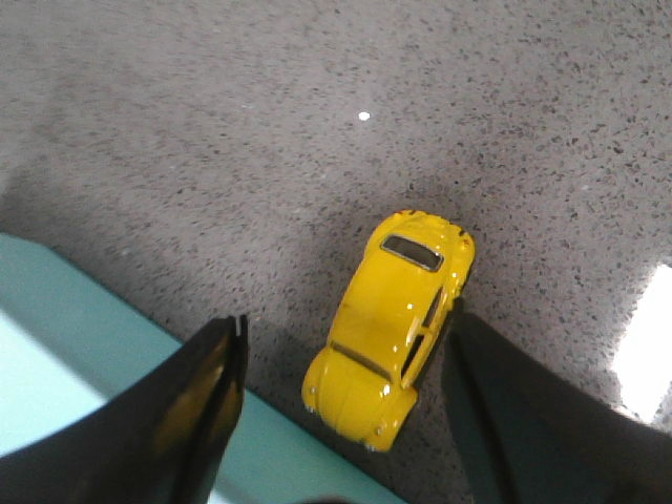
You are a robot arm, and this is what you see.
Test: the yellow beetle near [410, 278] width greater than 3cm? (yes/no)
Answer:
yes
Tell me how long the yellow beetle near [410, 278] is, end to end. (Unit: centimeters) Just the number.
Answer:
10.1
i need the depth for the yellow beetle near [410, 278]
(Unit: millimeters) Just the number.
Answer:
207
